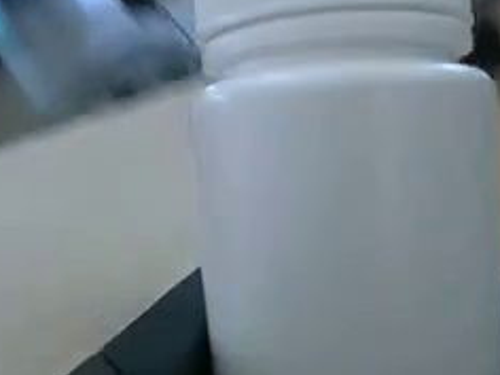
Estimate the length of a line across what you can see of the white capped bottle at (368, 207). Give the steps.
Physical size ≈ 3.7 cm
Opposite edges: (199, 217), (499, 200)
Size in pixels = √((499 - 199)² + (217 - 200)²) = 300 px
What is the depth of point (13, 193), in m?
0.499
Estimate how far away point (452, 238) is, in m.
0.078
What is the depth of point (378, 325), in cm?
7.5
